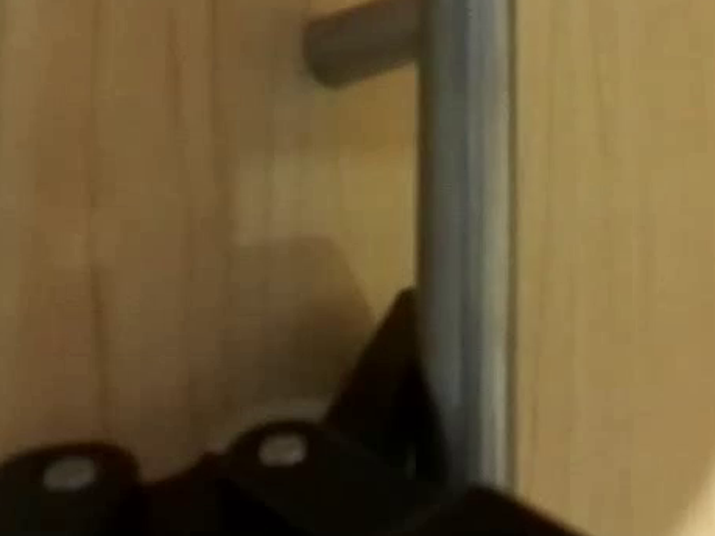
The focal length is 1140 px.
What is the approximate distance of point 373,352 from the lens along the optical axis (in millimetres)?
134

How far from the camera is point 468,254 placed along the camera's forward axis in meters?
0.131

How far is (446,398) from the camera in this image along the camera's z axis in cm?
12.8

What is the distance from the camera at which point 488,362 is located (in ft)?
0.424

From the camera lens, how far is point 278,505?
0.368ft

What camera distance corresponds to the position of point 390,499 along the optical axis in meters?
0.103

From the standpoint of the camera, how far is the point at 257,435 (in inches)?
4.78
